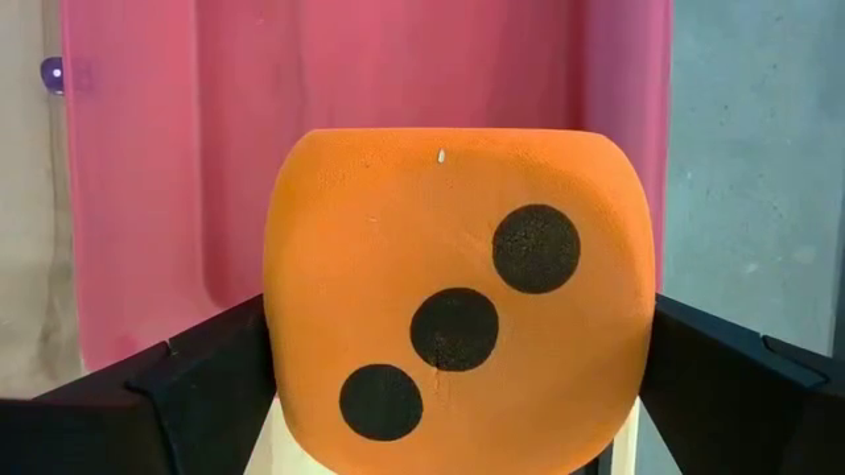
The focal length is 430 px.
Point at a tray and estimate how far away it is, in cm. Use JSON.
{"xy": [330, 79], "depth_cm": 19.5}
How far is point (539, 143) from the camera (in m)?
0.077
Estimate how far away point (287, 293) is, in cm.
8.1
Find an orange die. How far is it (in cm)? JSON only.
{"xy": [454, 310], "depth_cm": 8.1}
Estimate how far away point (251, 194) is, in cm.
19.7
